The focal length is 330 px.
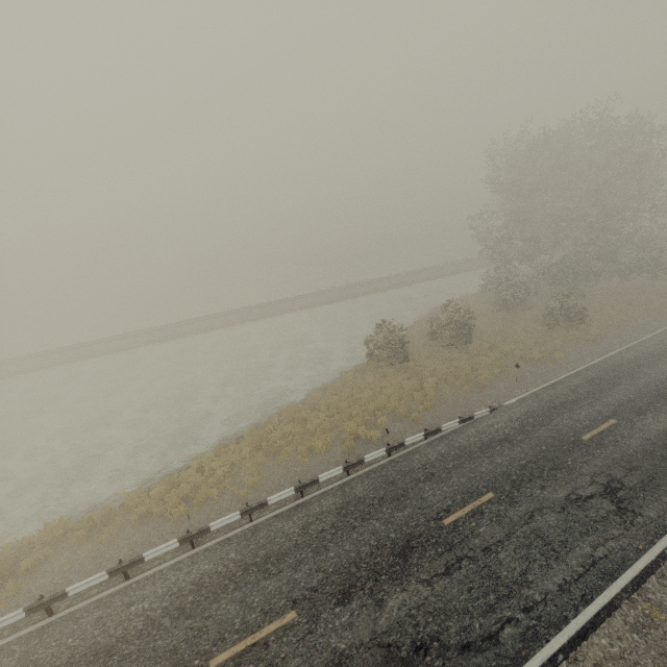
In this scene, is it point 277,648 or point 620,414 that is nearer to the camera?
point 277,648

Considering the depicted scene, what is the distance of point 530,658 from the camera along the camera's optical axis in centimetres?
757

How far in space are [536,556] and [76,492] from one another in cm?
1893

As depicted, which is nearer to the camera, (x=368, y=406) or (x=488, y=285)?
(x=368, y=406)

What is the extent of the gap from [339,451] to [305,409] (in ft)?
14.7

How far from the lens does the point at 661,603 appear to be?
834 centimetres

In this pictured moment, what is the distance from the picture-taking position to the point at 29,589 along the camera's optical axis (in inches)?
428

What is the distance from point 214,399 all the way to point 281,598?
15.2 metres

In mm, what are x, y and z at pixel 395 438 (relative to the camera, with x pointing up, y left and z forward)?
(-4922, -2914, 15672)

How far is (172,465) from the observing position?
16391mm

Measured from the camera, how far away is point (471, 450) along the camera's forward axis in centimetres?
1390

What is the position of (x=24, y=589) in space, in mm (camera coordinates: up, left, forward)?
(-8367, 10105, 10906)

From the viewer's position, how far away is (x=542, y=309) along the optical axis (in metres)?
29.4

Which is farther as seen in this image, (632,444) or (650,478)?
(632,444)

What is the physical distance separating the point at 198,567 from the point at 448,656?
754 cm

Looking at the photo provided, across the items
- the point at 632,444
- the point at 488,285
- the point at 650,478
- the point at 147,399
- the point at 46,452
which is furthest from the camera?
the point at 488,285

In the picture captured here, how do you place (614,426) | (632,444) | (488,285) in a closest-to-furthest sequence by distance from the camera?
1. (632,444)
2. (614,426)
3. (488,285)

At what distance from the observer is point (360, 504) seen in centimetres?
1205

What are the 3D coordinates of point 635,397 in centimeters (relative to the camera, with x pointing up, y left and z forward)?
(-303, -1426, 1577)
